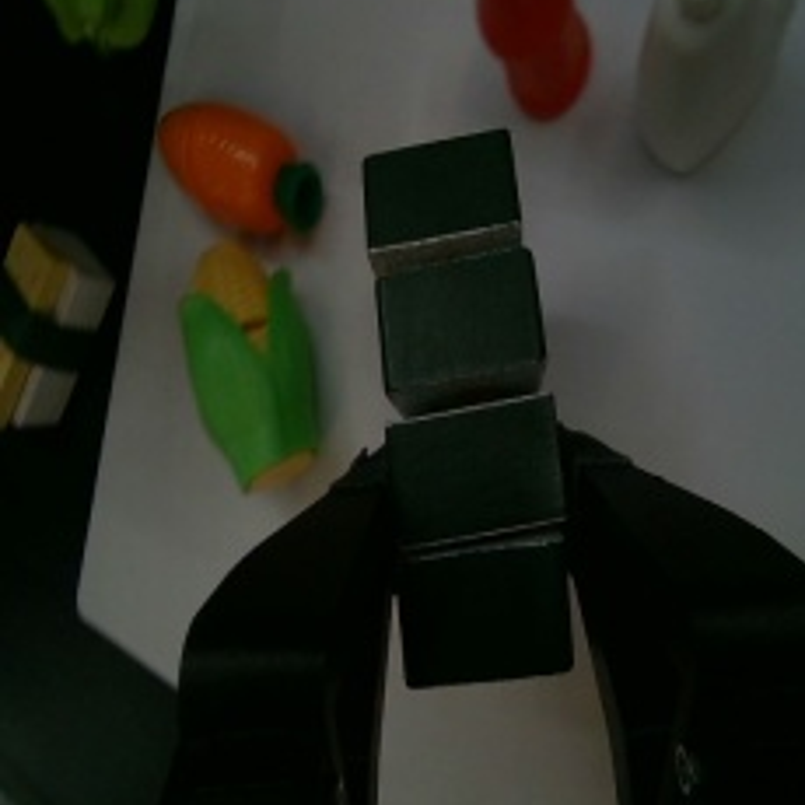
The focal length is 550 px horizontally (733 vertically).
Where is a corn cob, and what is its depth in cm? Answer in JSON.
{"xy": [246, 365], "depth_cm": 18.8}
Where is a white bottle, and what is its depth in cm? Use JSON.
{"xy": [719, 57], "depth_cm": 13.3}
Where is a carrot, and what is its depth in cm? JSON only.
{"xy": [239, 159], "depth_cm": 20.4}
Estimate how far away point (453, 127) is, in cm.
20.1
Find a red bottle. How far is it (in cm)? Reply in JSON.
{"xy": [530, 15], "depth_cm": 14.9}
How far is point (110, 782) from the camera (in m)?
0.253
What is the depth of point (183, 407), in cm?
24.6
